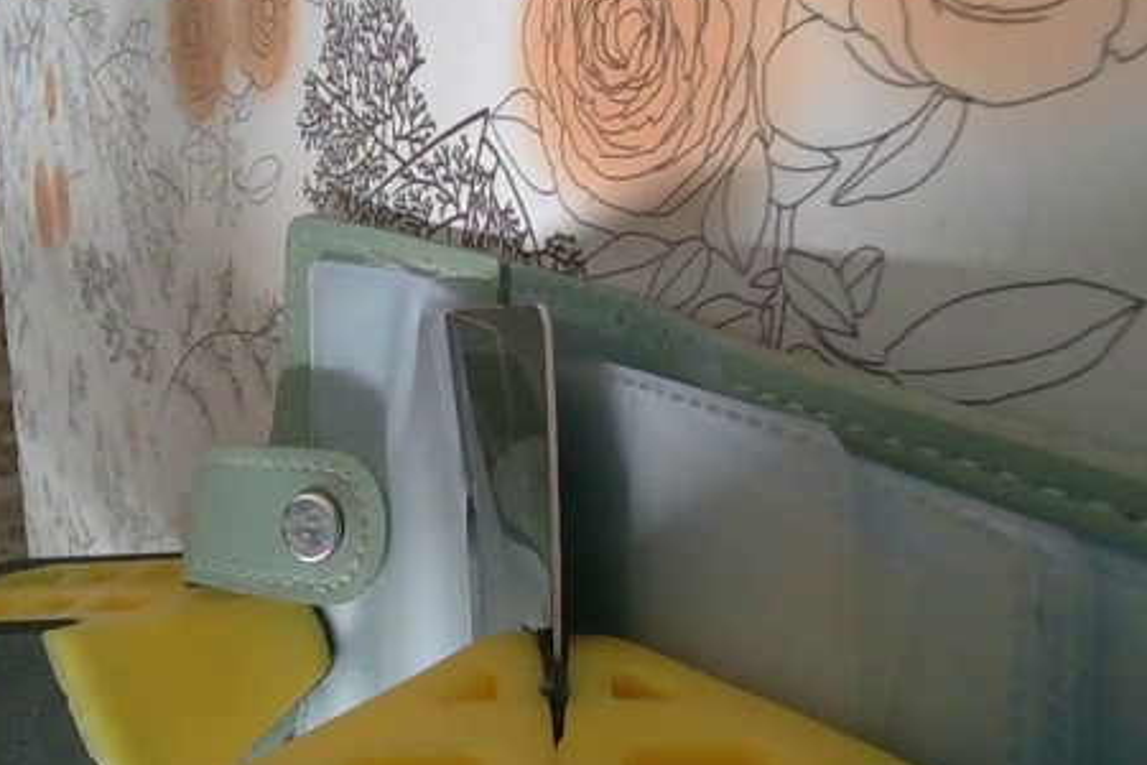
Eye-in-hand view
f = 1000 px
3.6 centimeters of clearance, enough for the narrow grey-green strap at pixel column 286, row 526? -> yes
